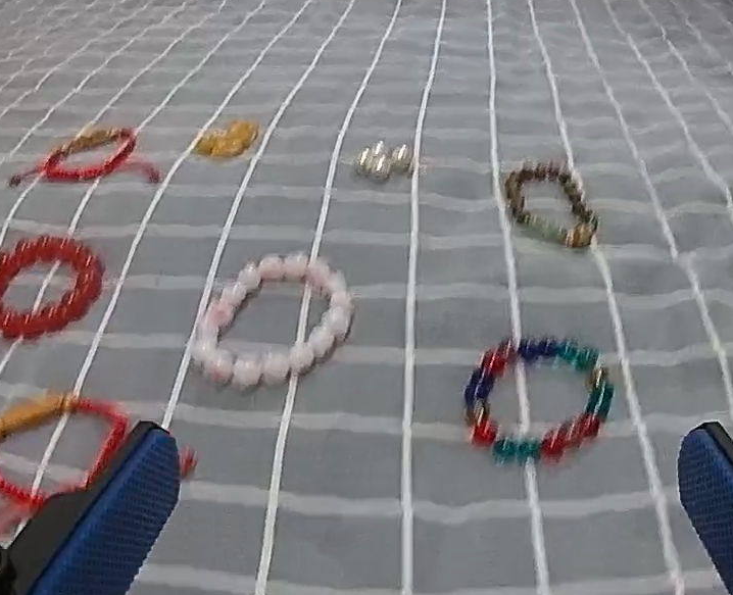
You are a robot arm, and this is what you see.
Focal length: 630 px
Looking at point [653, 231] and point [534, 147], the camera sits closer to point [653, 231].
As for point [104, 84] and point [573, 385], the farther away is point [104, 84].
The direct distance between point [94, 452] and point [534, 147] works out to 0.311 metres.
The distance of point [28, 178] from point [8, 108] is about 0.135 metres.
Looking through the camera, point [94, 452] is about 0.233 metres away.
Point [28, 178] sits 0.372 metres from the camera.
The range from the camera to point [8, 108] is 0.451 metres.
